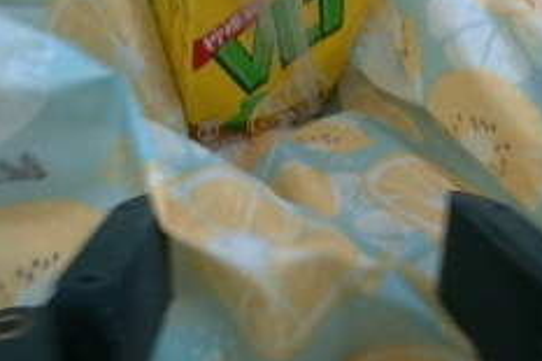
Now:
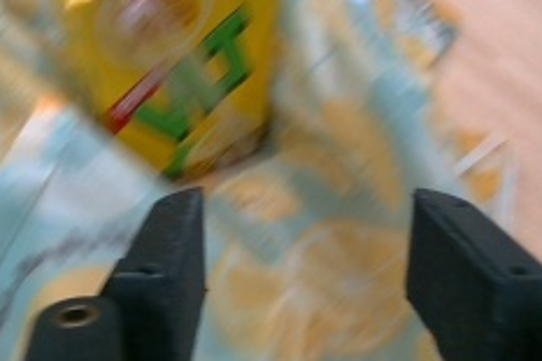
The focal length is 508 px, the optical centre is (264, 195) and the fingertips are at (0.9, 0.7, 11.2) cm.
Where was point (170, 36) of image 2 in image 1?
out of view
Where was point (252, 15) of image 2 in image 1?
out of view
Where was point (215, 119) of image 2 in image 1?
[290, 73]
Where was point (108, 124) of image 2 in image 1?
[191, 57]
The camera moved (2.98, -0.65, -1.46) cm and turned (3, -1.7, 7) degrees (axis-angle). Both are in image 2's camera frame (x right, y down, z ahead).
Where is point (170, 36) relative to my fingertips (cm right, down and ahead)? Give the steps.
Match in image 1: out of view, so can't triangulate
Depth: about 15.2 cm
Right of the camera = (x - centre x) * depth / focal length = (170 - 264) * 15.2 / 508 = -2.8 cm
Down from the camera = (y - centre y) * depth / focal length = (36 - 195) * 15.2 / 508 = -4.8 cm
From the fingertips = (right, down, depth) - fingertips = (-2.8, -4.8, 15.2) - (0.9, 0.7, 11.2) = (-3.7, -5.5, 4.0) cm
Between the fingers? no
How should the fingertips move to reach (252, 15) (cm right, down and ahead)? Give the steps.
Match in image 1: out of view, so can't triangulate
Depth: about 16.5 cm
Right of the camera = (x - centre x) * depth / focal length = (252 - 264) * 16.5 / 508 = -0.4 cm
Down from the camera = (y - centre y) * depth / focal length = (15 - 195) * 16.5 / 508 = -5.8 cm
From the fingertips = (right, down, depth) - fingertips = (-0.4, -5.8, 16.5) - (0.9, 0.7, 11.2) = (-1.3, -6.5, 5.3) cm
Between the fingers? no
